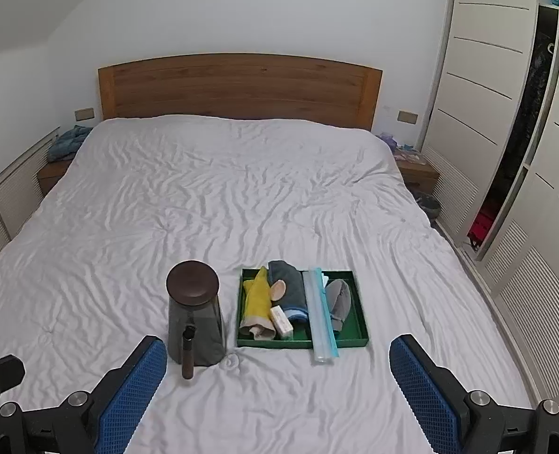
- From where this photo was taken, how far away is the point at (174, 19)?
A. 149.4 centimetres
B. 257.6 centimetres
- A
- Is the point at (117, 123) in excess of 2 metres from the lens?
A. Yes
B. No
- B
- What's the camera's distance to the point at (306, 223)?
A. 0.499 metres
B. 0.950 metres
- B
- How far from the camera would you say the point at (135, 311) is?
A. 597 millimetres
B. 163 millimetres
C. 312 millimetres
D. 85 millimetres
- A
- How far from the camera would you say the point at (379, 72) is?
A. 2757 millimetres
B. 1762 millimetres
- B
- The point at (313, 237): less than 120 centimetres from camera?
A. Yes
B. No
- A
